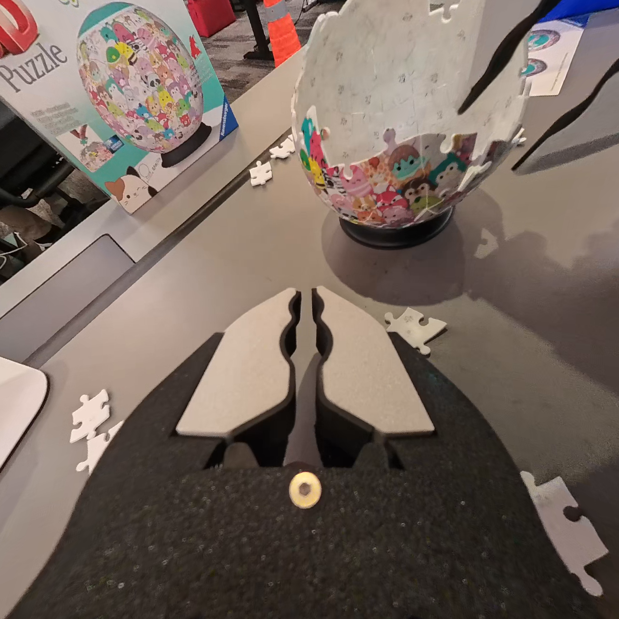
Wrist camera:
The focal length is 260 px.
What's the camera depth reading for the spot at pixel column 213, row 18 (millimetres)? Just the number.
3002
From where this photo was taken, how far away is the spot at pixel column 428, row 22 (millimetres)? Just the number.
155
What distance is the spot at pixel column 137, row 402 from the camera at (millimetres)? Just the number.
193
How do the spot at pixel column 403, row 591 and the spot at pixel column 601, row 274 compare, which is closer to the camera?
spot at pixel column 403, row 591
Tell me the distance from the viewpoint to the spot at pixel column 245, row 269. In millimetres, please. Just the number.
229
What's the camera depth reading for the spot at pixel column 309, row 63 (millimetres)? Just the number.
158
